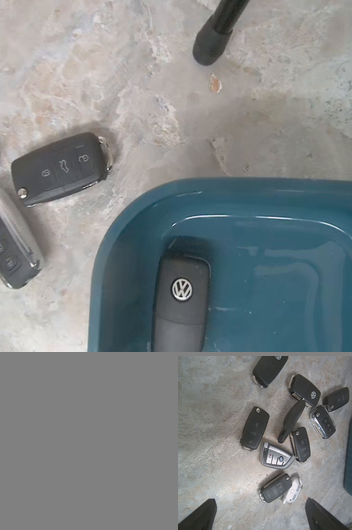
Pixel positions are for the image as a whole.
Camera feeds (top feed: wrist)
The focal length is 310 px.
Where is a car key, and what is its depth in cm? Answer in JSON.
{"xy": [181, 309], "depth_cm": 18.7}
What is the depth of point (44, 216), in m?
0.228
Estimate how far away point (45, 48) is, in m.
0.229
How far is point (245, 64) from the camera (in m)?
0.202
